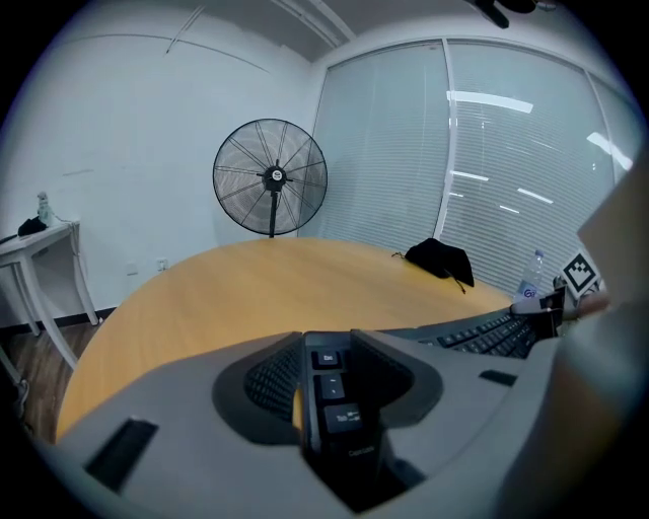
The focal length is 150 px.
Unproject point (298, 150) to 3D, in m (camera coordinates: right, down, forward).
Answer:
(-0.178, -0.719, 0.870)

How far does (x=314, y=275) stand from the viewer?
0.929 ft

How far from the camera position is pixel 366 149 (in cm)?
86.3

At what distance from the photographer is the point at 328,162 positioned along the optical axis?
41.91 inches

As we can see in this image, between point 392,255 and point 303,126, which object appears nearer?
point 392,255

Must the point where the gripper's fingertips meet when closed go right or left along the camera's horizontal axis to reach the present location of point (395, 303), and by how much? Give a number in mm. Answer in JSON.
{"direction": "right", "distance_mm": 103}

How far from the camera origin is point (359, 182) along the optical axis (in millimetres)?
938

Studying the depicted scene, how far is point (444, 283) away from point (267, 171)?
3.459ft

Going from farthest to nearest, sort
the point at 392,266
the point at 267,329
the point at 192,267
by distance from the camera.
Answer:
the point at 392,266 > the point at 192,267 > the point at 267,329

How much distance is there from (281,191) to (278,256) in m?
0.77

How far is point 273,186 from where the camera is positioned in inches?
35.40

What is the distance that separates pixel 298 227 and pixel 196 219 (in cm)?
74.3

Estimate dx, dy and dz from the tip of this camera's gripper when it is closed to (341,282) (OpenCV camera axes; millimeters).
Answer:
(20, -13, 163)

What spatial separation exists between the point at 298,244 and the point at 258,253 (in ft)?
0.58

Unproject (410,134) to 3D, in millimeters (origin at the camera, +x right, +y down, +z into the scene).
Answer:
(491, -734, 675)

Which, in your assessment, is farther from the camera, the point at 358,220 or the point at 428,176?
the point at 358,220

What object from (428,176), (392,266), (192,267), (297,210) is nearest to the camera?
(192,267)

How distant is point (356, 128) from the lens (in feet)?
2.85

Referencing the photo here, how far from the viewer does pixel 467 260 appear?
1.301ft

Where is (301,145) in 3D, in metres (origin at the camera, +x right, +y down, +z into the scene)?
(-0.159, -0.753, 0.861)

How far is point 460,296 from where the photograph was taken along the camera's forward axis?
0.966 ft

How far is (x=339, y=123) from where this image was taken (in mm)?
939

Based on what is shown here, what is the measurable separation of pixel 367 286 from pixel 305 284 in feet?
0.38

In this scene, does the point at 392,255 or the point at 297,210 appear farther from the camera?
the point at 297,210

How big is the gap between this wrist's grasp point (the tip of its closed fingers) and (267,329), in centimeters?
7.0

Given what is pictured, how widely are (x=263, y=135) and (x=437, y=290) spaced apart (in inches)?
44.52
